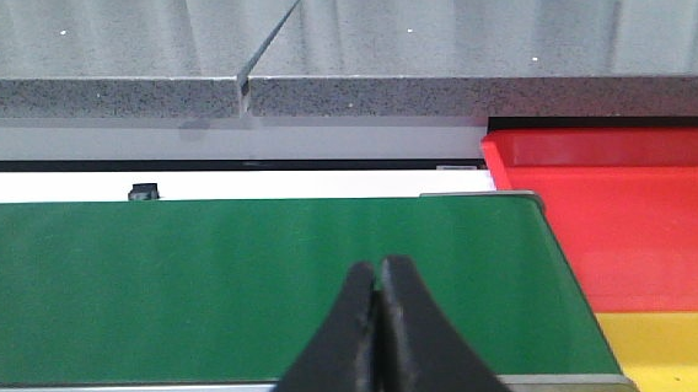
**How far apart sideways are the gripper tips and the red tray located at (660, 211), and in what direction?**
right 22.8 cm

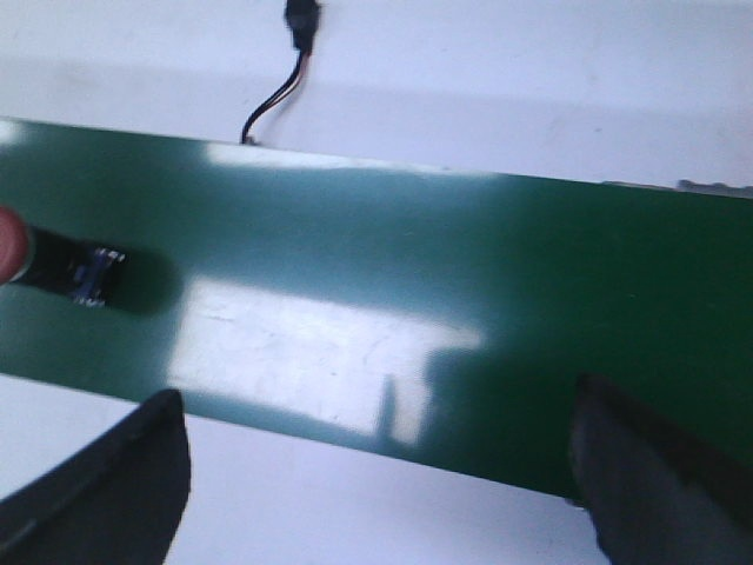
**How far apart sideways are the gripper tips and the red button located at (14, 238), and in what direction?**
left 15.1 cm

